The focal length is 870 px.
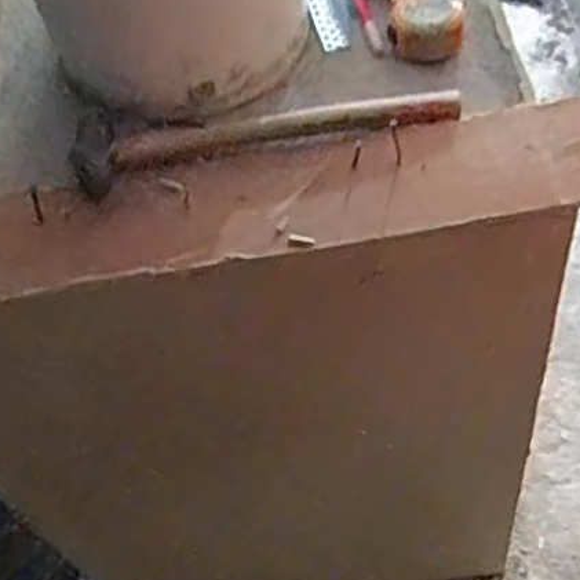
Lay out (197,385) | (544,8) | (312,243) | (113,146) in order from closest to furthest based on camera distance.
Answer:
(312,243)
(113,146)
(197,385)
(544,8)

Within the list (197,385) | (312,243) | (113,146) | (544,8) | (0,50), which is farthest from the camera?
(544,8)

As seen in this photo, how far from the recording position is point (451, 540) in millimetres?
1233

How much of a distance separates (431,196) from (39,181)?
0.299m

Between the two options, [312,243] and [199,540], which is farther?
[199,540]

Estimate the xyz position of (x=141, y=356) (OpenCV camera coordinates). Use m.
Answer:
(-0.205, 0.093, 1.228)

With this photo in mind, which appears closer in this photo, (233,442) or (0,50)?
(0,50)

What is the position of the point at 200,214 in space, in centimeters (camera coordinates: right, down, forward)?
(-6.5, -5.5, 65.4)

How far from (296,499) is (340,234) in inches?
28.38

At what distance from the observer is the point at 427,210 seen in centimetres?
63.1

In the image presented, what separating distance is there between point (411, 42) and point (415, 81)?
0.032 metres

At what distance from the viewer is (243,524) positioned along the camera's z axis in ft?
4.169

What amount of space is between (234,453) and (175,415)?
10.1cm

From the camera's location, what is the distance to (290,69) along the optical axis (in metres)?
0.718

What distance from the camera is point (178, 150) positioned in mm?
686

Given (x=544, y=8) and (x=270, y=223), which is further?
(x=544, y=8)

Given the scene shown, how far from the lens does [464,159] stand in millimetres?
659

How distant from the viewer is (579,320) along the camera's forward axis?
1.504 m

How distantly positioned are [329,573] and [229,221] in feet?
2.593

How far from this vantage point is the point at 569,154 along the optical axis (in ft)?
2.110

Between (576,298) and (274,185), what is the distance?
102.2 centimetres

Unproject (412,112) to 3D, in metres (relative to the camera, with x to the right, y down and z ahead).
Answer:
(0.096, -0.138, 0.686)

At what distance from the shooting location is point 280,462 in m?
1.244
